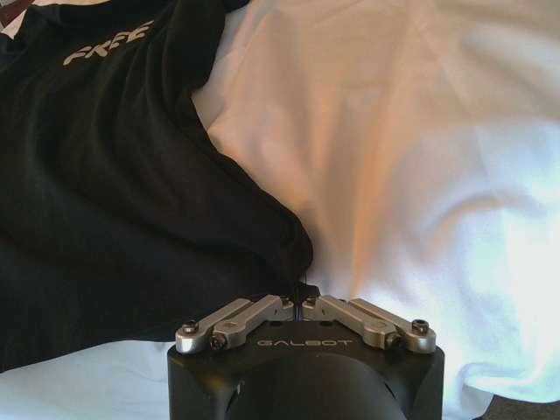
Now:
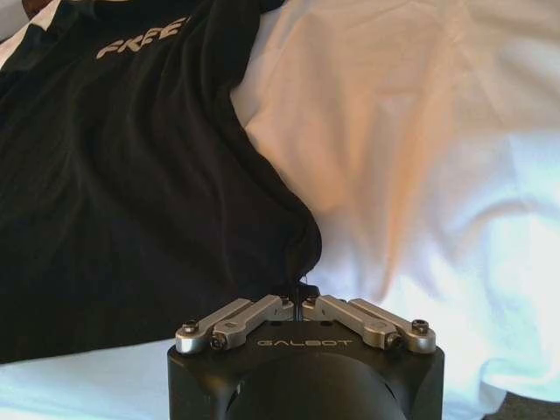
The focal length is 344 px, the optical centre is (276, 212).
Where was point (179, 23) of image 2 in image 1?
[147, 25]
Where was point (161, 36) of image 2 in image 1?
[128, 39]
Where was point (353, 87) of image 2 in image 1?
[318, 82]
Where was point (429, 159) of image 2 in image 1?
[395, 155]
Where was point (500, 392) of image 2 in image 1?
[486, 395]
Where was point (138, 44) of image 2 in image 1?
[106, 49]
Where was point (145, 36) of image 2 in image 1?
[113, 40]
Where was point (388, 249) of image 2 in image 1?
[356, 252]
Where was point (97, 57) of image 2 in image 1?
[64, 64]
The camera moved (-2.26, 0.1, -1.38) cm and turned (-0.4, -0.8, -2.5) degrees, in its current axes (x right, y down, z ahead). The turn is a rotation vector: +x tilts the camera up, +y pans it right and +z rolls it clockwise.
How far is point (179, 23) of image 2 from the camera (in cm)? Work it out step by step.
In image 1: (147, 25)
Lens distortion: small
With the camera's turn undone = (147, 25) rotated by (0.4, 0.8, 2.5) degrees = (160, 17)
Parallax in x = 160 − 179 = -19 px
Pixels from centre = 160 − 276 = -116 px
Depth = (focal length × move right − pixels from centre × move ahead) ÷ parallax = (344 × (-2.26) − (-116) × (-1.38)) ÷ (-19) = (-777.44 − 160.08) ÷ (-19) = -937.52 ÷ (-19) = 49.3 cm
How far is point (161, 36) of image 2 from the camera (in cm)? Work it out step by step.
In image 1: (128, 39)
Lens distortion: small
With the camera's turn undone = (128, 39) rotated by (0.4, 0.8, 2.5) degrees = (141, 31)
Parallax in x = 141 − 161 = -20 px
Pixels from centre = 141 − 276 = -135 px
Depth = (focal length × move right − pixels from centre × move ahead) ÷ parallax = (344 × (-2.26) − (-135) × (-1.38)) ÷ (-20) = (-777.44 − 186.3) ÷ (-20) = -963.74 ÷ (-20) = 48.2 cm
